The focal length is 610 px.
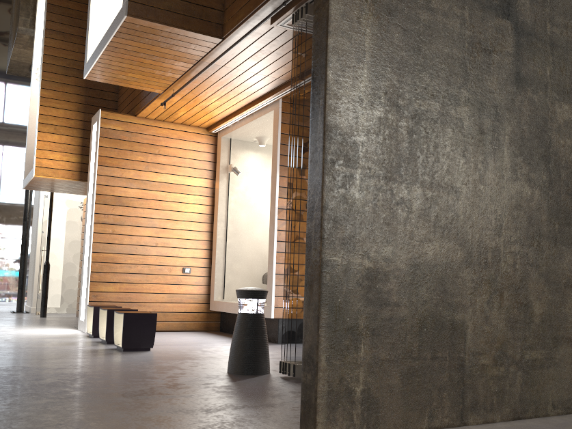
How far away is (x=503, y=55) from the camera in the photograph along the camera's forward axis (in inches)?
140

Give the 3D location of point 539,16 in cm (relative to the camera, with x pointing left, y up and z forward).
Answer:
(-157, 122, 374)

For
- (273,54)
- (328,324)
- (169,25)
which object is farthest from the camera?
(273,54)

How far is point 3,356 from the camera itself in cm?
546

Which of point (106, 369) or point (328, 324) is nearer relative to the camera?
point (328, 324)

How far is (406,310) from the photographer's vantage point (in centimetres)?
305

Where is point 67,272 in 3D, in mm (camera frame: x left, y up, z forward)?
(4407, -1170, 12299)

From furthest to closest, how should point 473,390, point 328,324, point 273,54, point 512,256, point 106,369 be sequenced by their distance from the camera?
1. point 273,54
2. point 106,369
3. point 512,256
4. point 473,390
5. point 328,324

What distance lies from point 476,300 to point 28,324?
25.6 feet

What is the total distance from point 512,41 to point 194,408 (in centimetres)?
285

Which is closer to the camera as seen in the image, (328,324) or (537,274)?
(328,324)

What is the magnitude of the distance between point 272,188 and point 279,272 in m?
1.05

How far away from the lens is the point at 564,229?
3.69m

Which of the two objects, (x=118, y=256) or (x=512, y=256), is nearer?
(x=512, y=256)

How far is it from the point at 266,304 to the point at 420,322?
5036 millimetres

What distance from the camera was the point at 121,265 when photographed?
8471 mm

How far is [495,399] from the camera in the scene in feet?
10.8

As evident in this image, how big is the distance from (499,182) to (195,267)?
6196 millimetres

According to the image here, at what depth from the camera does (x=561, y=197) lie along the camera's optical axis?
12.1 feet

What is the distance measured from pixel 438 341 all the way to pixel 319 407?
776mm

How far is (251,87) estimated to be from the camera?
7.29m

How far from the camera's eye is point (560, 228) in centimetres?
368

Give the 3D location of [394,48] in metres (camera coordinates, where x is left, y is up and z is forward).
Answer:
(-0.56, 0.86, 3.16)
